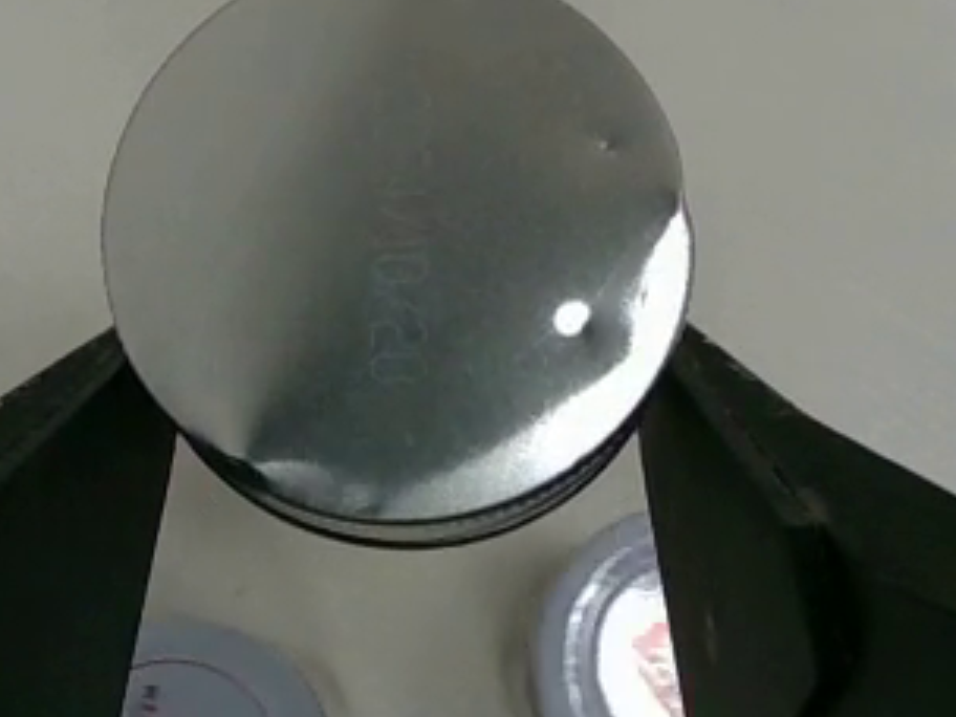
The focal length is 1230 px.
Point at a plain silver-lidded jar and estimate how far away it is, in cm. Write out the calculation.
Pixel: (400, 234)
Endpoints: (133, 114), (657, 375)
Size in pixels = sqrt((657 - 133)**2 + (375 - 114)**2) = 585 px
Actual size ~ 5.7 cm
Distance = focal length * actual size / size in pixels = 1230 * 5.7 / 585 = 12.0 cm
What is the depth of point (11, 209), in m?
0.37
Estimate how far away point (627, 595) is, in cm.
23.9
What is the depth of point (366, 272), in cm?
11.8
